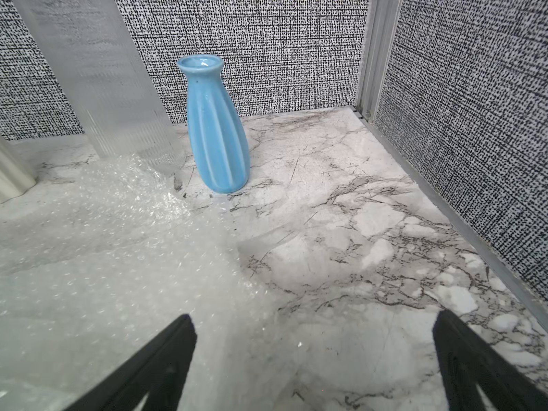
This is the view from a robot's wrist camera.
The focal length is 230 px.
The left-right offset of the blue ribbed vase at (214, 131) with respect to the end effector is 8.9 cm to the left.
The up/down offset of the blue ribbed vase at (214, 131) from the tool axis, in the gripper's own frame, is 4.4 cm up.
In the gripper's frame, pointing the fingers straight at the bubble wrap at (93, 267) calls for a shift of 19.4 cm to the left and 5.7 cm down.
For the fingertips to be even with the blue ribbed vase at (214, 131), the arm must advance 16.0 cm.
